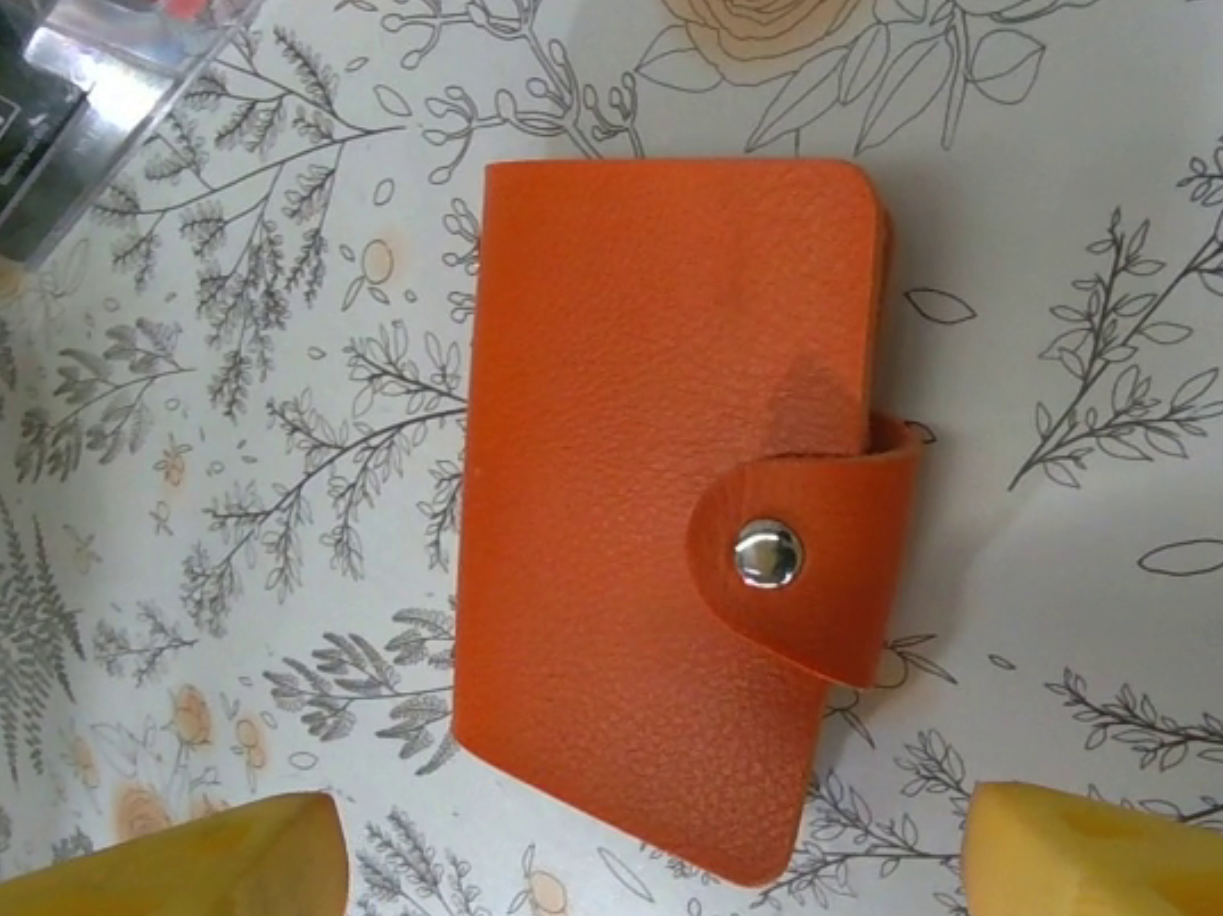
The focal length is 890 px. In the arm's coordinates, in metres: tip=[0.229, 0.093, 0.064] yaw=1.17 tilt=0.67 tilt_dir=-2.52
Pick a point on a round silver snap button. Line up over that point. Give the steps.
Round silver snap button: at (768, 554)
Where the gripper would land: (797, 723)
Offset right in the image ≈ -0.001 m
Offset up in the image ≈ 0.025 m
Image right, in the arm's axes = (cos(yaw), sin(yaw)) = (cos(1.17), sin(1.17)) = (0.390, 0.921)
Image up, in the arm's axes = (-sin(yaw), cos(yaw)) = (-0.921, 0.390)
Move = offset right × image right + offset up × image up = -0.001 × (0.390, 0.921) + 0.025 × (-0.921, 0.390) = (-0.023, 0.009) m
Target = tip + move = (0.229, 0.093) + (-0.023, 0.009) = (0.206, 0.102) m
Length of the move = √((-0.023)² + 0.009²) = 0.025 m
Lined up already (within 0.02 m)? 0.025 ≥ 0.02, so no
